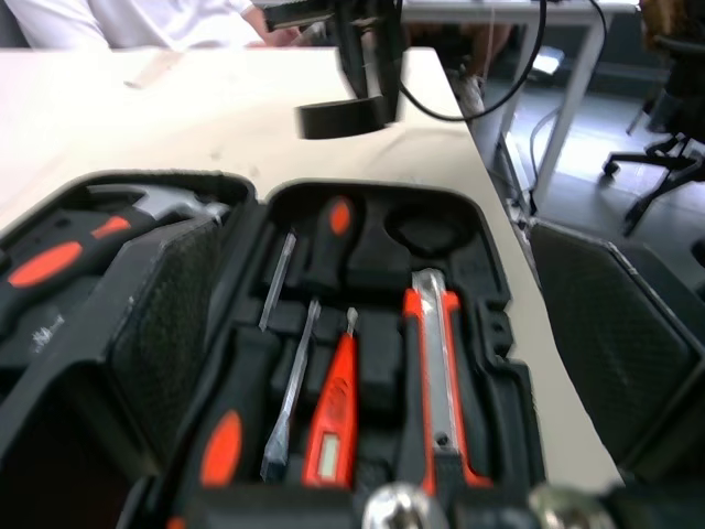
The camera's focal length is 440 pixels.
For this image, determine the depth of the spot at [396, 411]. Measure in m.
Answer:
0.188
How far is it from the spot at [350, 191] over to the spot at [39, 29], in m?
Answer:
0.825
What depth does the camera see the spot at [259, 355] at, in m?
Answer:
0.199
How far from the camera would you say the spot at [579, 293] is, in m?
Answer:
0.079
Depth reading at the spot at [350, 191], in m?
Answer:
0.301
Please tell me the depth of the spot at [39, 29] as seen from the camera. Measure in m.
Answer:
0.775
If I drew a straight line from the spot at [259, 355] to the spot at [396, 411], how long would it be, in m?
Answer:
0.066
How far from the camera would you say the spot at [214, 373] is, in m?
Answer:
0.191
